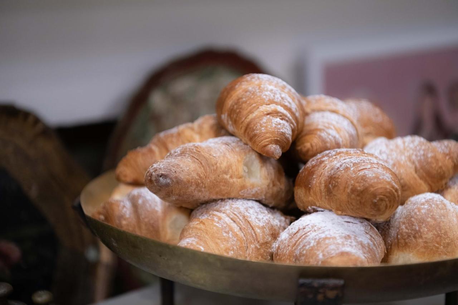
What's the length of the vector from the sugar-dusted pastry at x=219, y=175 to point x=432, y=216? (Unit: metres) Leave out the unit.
0.182

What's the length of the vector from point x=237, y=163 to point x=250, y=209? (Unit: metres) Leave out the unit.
0.043

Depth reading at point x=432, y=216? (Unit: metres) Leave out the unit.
0.589

